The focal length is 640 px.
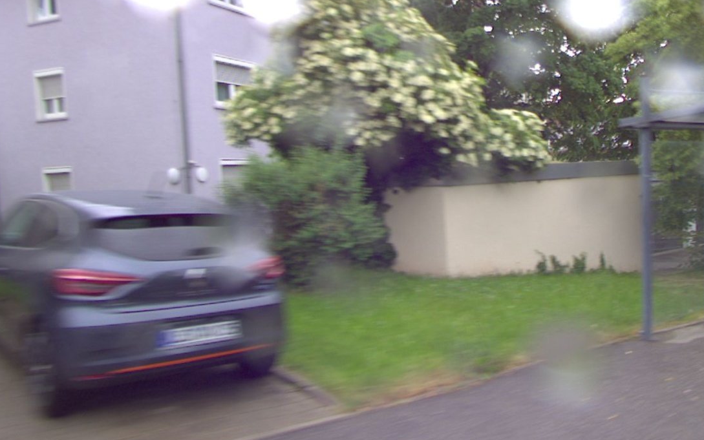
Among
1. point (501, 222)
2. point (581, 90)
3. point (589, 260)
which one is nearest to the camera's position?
point (501, 222)

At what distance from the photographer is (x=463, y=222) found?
1037 cm

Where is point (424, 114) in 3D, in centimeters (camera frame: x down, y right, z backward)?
(-146, 105, -912)

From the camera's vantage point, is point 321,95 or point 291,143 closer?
point 321,95

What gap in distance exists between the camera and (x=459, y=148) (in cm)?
981

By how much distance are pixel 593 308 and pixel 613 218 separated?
19.0 ft

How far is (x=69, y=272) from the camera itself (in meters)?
4.28

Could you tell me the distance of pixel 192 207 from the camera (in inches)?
183

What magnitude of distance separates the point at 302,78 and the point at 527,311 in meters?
4.65

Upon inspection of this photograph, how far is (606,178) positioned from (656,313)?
5.49 m

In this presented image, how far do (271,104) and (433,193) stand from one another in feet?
9.55

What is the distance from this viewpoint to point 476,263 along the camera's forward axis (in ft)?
34.6

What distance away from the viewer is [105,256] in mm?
4251

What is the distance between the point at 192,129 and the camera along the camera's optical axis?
1731cm

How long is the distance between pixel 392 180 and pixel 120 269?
759 cm

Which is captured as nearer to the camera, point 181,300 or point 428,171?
point 181,300

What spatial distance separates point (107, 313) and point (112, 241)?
470 millimetres

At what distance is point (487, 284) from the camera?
28.2 feet

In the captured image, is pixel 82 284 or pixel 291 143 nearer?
pixel 82 284

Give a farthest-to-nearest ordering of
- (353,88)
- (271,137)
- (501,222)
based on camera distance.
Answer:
(501,222) → (271,137) → (353,88)

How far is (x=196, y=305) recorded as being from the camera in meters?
4.42

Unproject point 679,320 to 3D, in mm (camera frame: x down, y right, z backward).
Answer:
(1179, 3980, -7462)

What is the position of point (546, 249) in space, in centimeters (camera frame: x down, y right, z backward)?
(52, 358, -1148)
